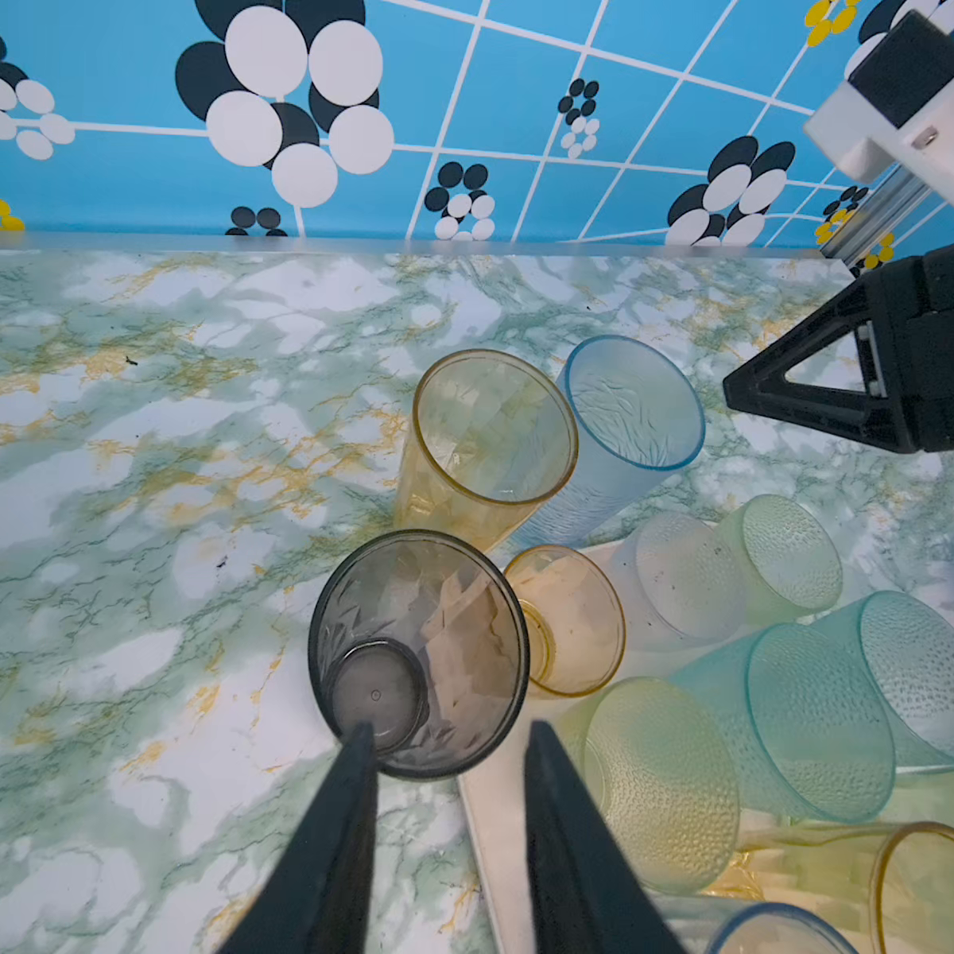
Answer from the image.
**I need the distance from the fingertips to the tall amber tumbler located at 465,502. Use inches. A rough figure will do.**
~6 inches

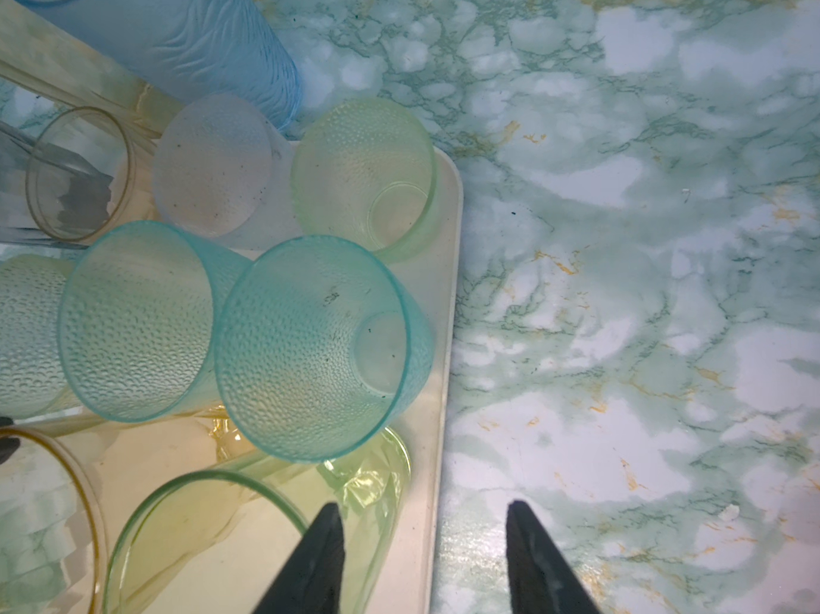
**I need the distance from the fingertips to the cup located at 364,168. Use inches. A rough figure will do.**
~6 inches

